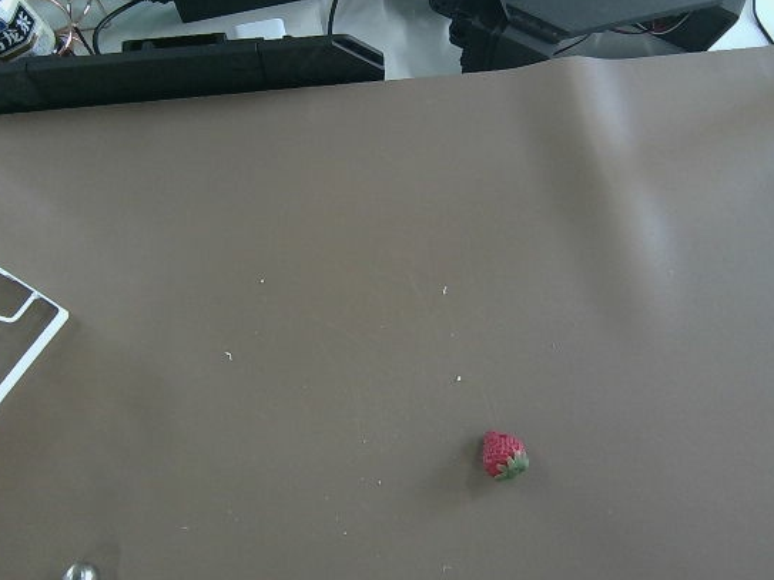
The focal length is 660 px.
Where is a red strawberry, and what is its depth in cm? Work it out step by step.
Pixel: (505, 458)
Edge pixels: (505, 433), (505, 479)
Span in the image = 479 - 433 = 46 px
True span ≈ 3.1 cm
Depth = focal length · true span / span in the image = 660 · 3.1 / 46 = 44.5 cm
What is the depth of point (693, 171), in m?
0.590
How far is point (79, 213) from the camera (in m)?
0.543
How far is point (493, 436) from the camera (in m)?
0.489
